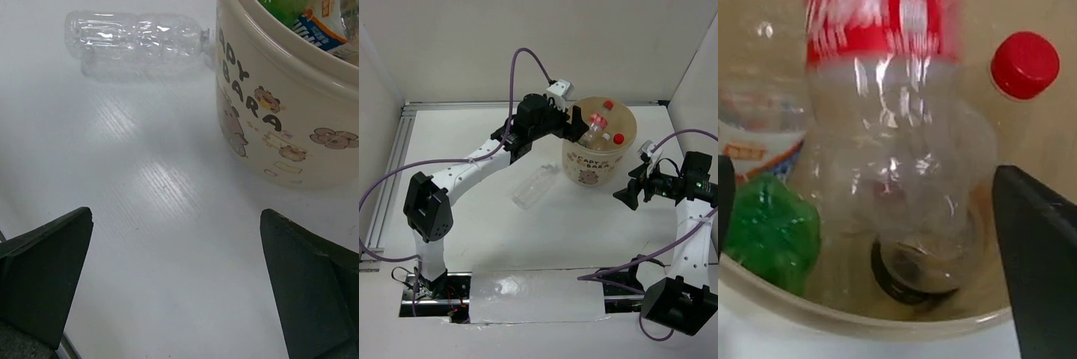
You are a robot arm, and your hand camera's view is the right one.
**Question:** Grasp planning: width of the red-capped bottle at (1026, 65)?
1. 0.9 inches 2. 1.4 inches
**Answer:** 2. 1.4 inches

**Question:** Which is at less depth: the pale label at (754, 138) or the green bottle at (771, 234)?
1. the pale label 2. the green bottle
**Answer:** 2. the green bottle

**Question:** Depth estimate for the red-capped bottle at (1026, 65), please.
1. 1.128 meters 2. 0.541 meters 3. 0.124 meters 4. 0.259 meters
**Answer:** 4. 0.259 meters

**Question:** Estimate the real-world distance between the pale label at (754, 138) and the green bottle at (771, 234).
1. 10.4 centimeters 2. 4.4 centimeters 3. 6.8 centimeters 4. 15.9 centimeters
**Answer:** 3. 6.8 centimeters

